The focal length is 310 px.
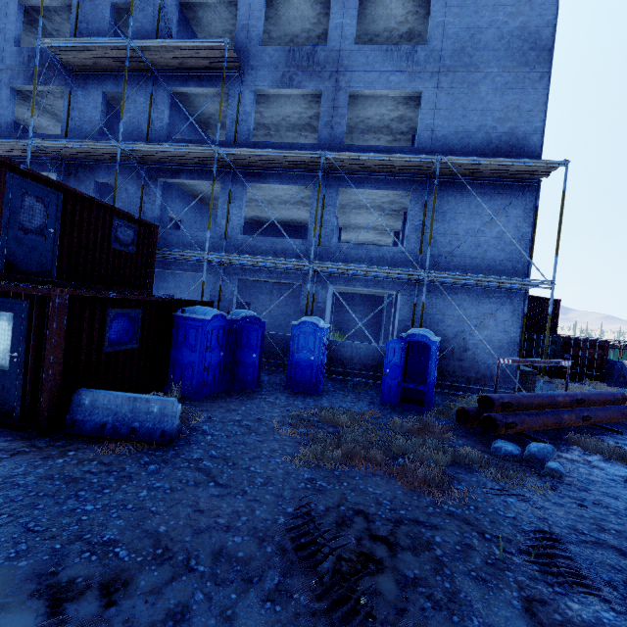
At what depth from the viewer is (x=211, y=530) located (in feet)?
12.1

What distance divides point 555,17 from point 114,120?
66.6 ft

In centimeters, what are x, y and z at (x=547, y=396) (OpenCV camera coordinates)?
(645, 229, 866)

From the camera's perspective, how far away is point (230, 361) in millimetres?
9570

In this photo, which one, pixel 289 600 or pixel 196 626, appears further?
pixel 289 600

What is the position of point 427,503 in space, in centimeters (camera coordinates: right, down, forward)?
(173, 287, 474)

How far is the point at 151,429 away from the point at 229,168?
1117 centimetres

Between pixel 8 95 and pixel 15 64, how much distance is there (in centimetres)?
149

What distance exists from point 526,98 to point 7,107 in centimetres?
2286

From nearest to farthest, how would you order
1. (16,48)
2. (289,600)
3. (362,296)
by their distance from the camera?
(289,600) → (16,48) → (362,296)

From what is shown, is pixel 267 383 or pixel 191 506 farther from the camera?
pixel 267 383

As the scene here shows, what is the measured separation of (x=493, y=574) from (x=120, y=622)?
3746mm

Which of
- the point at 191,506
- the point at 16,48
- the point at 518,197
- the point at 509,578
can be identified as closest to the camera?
the point at 509,578

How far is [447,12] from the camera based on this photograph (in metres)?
12.3

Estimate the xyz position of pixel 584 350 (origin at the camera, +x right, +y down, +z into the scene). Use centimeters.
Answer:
(1540, 209, 1783)

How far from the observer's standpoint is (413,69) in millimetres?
12445

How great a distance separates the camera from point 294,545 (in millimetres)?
3584

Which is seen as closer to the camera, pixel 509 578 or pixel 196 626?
pixel 196 626

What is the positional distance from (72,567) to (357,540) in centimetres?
298

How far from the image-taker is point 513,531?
430 cm

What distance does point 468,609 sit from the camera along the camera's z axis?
304 centimetres

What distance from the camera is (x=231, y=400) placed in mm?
8594

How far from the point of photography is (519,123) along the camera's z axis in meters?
11.9
